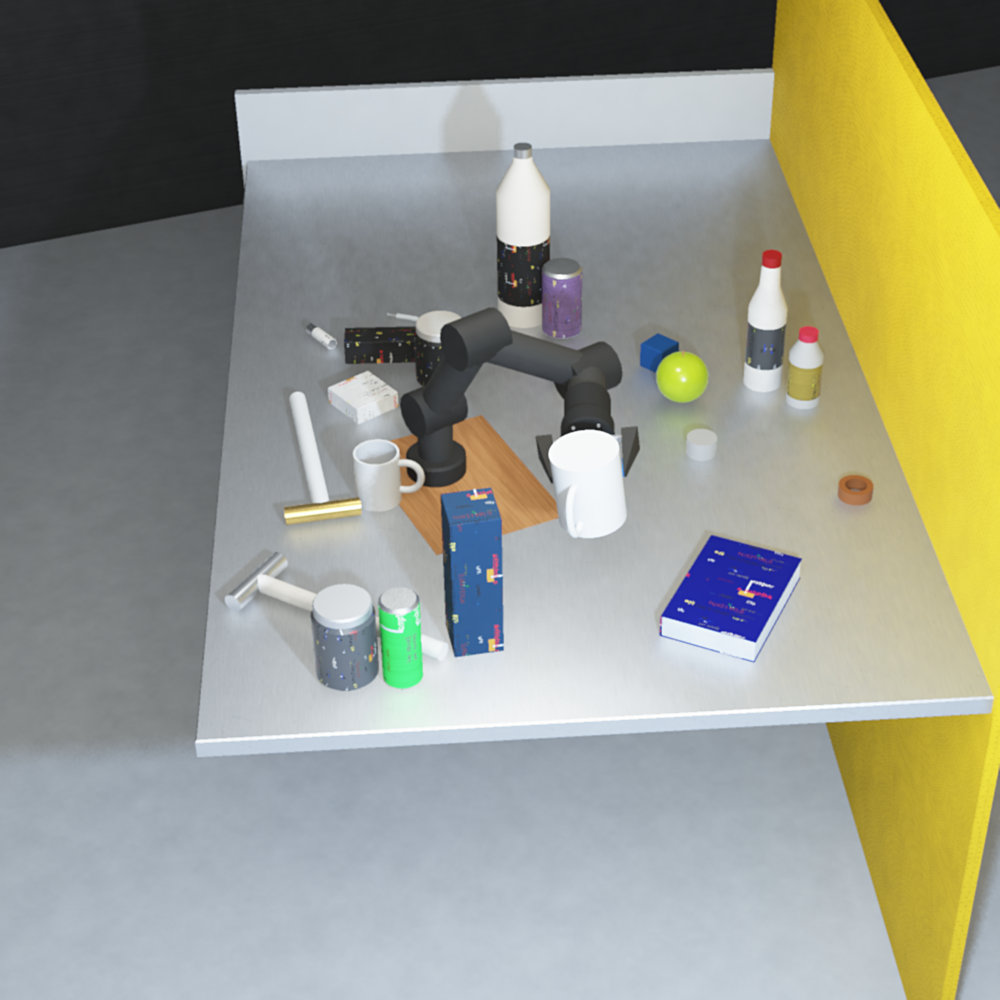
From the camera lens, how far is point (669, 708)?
248.0 centimetres

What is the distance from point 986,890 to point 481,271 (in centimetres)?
135.6

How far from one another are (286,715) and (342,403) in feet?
2.283

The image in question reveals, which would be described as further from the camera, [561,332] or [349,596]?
[561,332]

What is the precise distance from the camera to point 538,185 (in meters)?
3.107

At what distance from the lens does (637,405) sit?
3.045m

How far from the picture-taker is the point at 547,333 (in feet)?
10.526

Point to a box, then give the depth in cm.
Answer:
(473, 571), 248.5 cm

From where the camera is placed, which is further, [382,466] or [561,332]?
[561,332]

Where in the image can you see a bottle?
[766, 328]

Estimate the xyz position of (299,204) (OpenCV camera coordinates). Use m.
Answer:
(-0.374, -0.551, 3.606)

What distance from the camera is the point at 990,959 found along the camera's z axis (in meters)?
3.096

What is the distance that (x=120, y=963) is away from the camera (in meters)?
3.115

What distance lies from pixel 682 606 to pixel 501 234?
2.764 ft

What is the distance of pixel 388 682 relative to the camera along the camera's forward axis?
2.514 m

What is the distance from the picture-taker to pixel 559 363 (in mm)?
2695

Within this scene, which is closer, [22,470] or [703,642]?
[703,642]

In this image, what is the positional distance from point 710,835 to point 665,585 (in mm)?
799

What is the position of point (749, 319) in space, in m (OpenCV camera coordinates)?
(0.389, -0.281, 3.018)
